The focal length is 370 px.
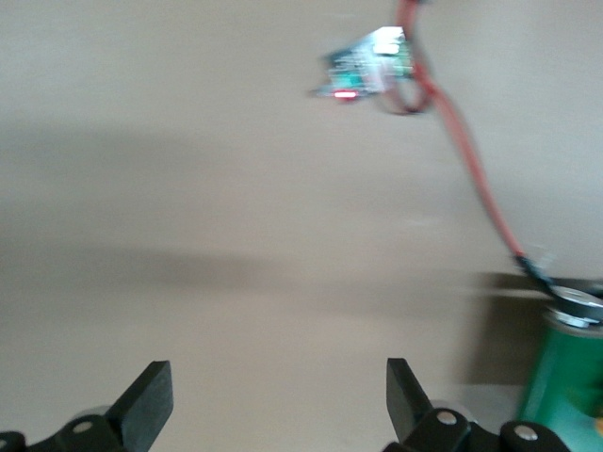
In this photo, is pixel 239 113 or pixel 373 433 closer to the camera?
pixel 239 113

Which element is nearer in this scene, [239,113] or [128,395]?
[128,395]

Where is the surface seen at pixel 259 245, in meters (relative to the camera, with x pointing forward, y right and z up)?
(0.285, -0.035, -0.012)

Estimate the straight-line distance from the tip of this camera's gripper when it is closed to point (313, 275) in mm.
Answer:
138

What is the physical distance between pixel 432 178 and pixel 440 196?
17 mm

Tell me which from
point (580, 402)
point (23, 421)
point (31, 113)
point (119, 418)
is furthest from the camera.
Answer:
point (23, 421)

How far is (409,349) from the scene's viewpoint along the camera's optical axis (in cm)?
33.2

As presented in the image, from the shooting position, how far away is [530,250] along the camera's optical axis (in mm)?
317

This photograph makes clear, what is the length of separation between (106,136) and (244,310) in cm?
16.5

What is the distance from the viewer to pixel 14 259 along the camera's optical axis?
0.27 m

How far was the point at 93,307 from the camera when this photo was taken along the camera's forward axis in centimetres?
28.3

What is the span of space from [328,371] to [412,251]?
0.430 ft

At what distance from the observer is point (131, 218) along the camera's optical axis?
26.7 cm

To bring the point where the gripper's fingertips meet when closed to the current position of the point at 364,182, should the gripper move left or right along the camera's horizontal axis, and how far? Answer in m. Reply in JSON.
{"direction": "right", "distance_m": 0.056}

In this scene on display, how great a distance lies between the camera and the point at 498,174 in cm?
29.3

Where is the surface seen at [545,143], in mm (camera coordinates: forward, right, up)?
(291, 194, 70)

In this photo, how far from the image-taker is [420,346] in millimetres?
332

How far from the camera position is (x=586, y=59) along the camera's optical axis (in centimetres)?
27.5

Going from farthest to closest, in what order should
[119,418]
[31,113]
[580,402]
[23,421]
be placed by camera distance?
1. [23,421]
2. [580,402]
3. [31,113]
4. [119,418]

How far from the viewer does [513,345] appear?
1.129 ft

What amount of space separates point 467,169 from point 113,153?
0.27 meters

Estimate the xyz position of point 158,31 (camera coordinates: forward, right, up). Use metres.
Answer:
(0.234, -0.095, 0.129)

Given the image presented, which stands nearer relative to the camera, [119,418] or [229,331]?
[119,418]

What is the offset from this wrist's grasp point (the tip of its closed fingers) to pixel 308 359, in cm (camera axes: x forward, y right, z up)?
(15.8, 1.4, -5.2)

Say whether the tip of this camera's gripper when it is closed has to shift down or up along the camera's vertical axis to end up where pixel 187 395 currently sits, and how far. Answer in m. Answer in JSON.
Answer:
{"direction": "down", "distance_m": 0.082}

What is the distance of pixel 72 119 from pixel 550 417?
0.42 metres
